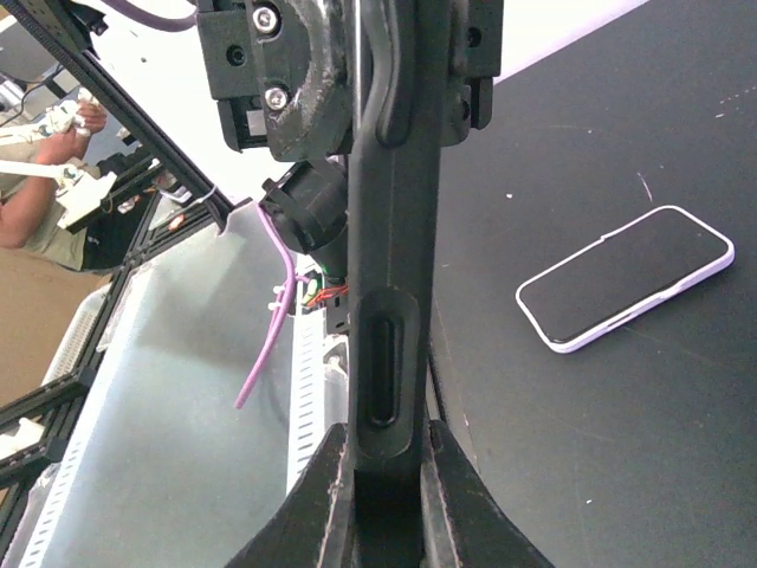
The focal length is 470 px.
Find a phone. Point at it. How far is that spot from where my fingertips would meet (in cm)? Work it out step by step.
Where the fingertips would meet: at (387, 446), depth ≈ 9.6 cm
Phone: at (666, 251), depth ≈ 35.7 cm
Forward = object depth - fingertip depth = 35.7 - 9.6 = 26.1 cm
Right of the fingertips ≈ 22.5 cm
Down from the fingertips ≈ -6.0 cm
Straight-line distance = √(forward² + right² + down²) = √(26.1² + 22.5² + (-6.0)²) = 35.0 cm
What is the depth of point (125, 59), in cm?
40.7
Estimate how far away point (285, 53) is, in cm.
13.2
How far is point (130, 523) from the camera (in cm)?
47.5
